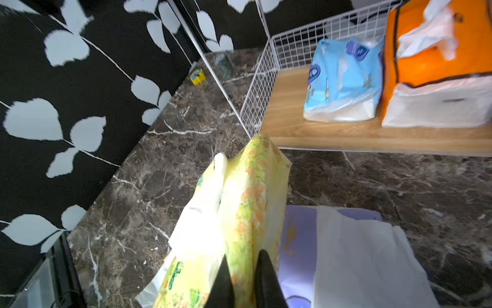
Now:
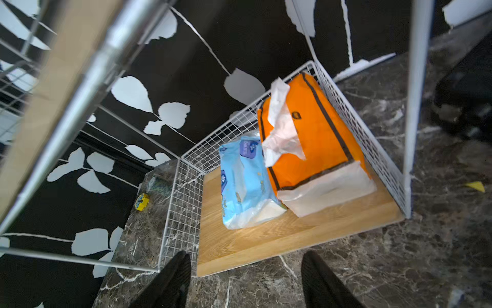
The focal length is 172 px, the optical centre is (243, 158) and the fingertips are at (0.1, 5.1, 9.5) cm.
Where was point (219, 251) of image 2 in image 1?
[284, 132]
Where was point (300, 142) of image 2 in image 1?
[455, 42]
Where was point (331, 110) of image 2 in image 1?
out of view
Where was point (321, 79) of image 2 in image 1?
out of view
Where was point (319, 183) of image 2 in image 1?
[454, 86]
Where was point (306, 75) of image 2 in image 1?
out of view
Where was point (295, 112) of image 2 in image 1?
[459, 14]
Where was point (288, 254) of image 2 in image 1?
[353, 152]
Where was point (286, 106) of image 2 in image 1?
[448, 6]
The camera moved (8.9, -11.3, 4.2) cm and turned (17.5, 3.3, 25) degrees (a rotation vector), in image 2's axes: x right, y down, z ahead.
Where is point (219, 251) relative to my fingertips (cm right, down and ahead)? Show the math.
Same point in image 1: (284, 132)
Lens distortion: small, but non-square pixels can throw off triangulation
Depth by eye ≈ 27.6 cm
Right of the camera ≈ -3.9 cm
Down from the camera ≈ 13.9 cm
Offset = (right, down, depth) - fingertips = (-3.9, 13.9, 27.6) - (0.1, 5.1, 9.5) = (-4.0, 8.8, 18.1) cm
Between the fingers? no
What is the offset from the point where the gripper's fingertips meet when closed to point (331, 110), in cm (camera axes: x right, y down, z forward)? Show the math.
Same point in image 1: out of view, so can't triangulate
Depth by eye ≈ 18.9 cm
Right of the camera ≈ 9.7 cm
Down from the camera ≈ -4.9 cm
Offset = (right, down, depth) - fingertips = (9.7, -4.9, 18.9) - (0.1, 5.1, 9.5) = (9.6, -10.0, 9.4) cm
Between the fingers? no
